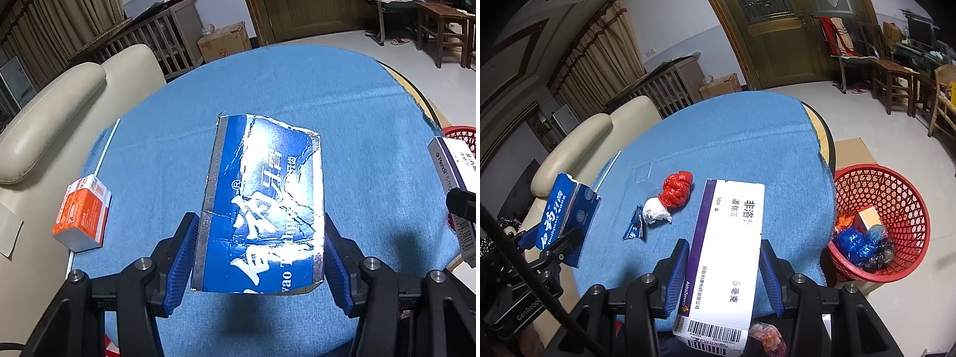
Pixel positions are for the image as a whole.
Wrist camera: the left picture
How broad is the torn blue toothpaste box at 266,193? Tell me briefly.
The torn blue toothpaste box at 266,193: about 54 mm.
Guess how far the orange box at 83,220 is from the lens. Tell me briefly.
Depth: 329 mm.
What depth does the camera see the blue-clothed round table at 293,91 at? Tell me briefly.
It's about 522 mm away.
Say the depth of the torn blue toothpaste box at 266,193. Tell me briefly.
Maybe 105 mm.
